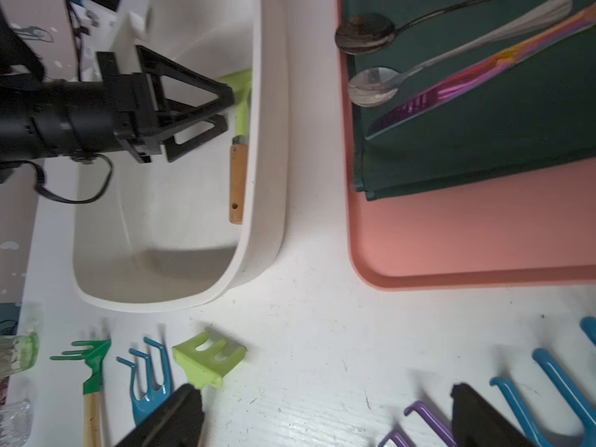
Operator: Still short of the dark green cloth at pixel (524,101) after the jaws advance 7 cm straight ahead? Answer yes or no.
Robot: Yes
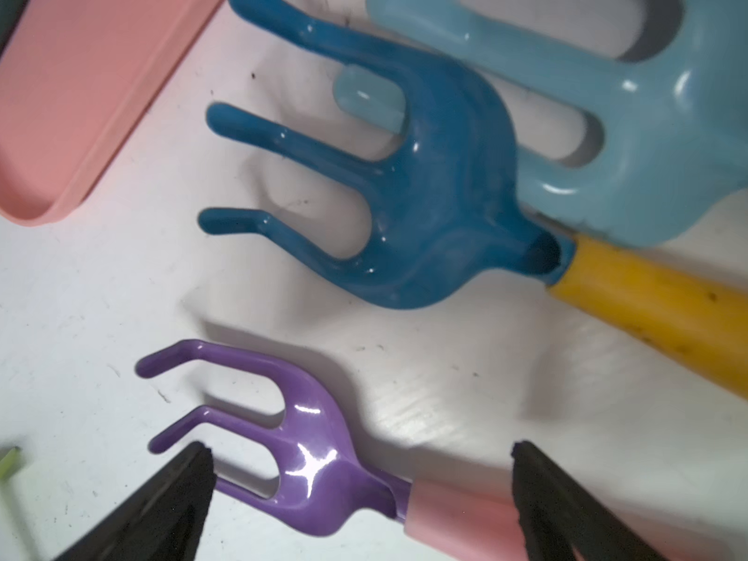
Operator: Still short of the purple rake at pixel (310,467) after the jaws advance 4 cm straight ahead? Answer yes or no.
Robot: No
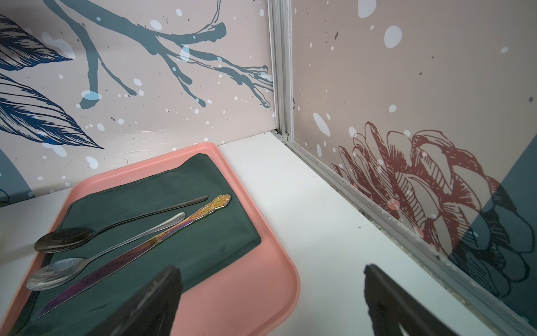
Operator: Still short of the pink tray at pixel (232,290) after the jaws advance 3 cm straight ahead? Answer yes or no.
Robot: Yes
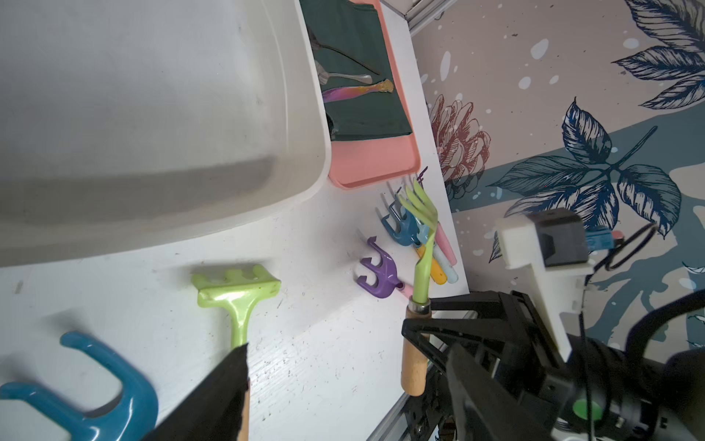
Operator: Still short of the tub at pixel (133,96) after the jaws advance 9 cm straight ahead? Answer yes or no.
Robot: Yes
